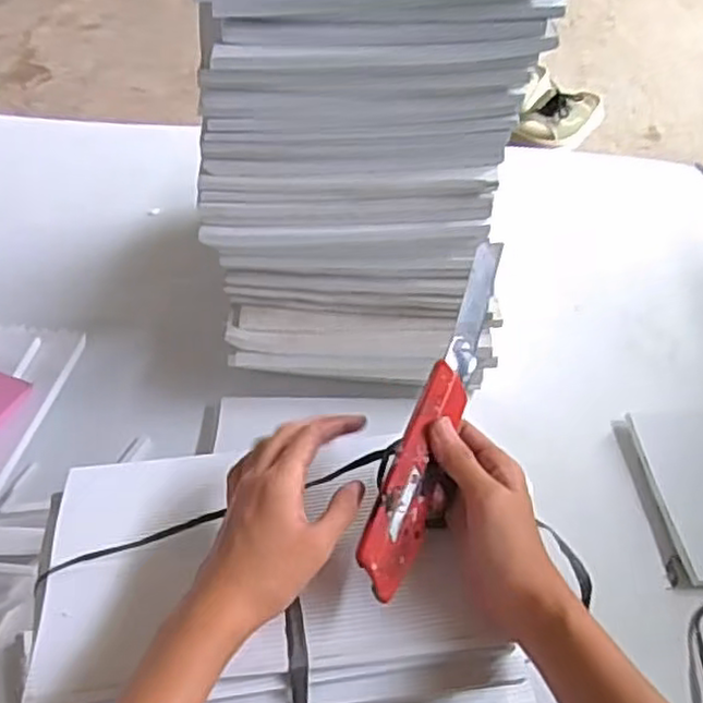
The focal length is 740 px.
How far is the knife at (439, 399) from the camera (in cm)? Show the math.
Edges: (497, 242), (375, 597)
True size across the line of sight ≈ 21.3 cm
Size in pixels = sqrt((497 - 375)^2 + (597 - 242)^2) = 375 px
Depth = focal length * true size / size in pixels = 740 * 21.3 / 375 = 42.0 cm
